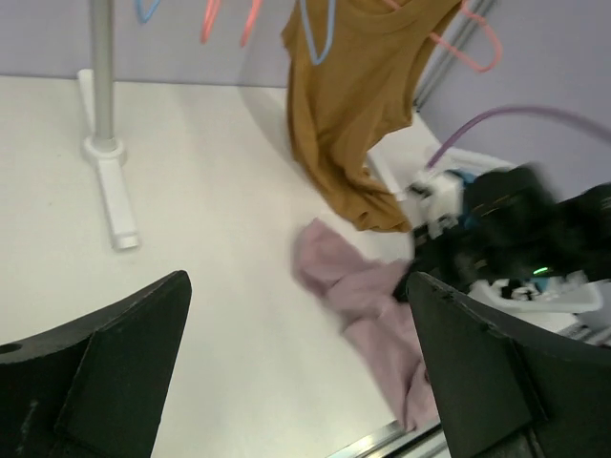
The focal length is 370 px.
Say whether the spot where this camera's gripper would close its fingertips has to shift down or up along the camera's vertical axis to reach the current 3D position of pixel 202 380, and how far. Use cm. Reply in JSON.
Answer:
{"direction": "down", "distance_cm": 15.7}

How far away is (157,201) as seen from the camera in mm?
564

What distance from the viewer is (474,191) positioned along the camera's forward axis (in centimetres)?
35.5

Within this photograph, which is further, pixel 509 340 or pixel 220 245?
pixel 220 245

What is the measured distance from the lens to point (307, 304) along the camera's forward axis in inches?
21.66

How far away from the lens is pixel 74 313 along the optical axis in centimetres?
43.6

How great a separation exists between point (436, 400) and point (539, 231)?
285 mm

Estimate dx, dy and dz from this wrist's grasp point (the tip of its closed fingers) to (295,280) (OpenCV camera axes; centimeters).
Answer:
(-1.6, 5.3, 42.0)

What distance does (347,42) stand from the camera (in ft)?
1.823

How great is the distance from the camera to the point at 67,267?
46.2 centimetres

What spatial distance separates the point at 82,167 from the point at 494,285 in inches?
26.07

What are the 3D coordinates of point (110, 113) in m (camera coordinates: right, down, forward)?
(-0.277, -0.168, 0.519)

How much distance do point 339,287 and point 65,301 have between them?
35.6 cm

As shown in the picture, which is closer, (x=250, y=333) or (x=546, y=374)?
(x=546, y=374)

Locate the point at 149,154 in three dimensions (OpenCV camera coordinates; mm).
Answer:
(-261, -130, 613)

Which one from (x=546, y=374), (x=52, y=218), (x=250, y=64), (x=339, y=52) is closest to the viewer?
(x=546, y=374)

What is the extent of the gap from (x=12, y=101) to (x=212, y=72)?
1.132ft

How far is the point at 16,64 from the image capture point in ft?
1.970

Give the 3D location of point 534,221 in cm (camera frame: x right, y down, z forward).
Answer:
(20.7, -1.0, 33.6)

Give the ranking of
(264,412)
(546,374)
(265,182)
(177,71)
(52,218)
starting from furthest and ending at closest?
(177,71), (265,182), (52,218), (264,412), (546,374)

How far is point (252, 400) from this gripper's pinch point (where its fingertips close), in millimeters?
356

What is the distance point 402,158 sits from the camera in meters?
0.860

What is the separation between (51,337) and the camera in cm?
8.3

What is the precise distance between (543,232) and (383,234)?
36.2cm

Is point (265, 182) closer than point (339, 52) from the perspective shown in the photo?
No

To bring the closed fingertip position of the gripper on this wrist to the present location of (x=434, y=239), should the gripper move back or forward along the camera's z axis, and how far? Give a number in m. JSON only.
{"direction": "forward", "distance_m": 0.286}

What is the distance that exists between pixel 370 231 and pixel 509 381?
613 millimetres
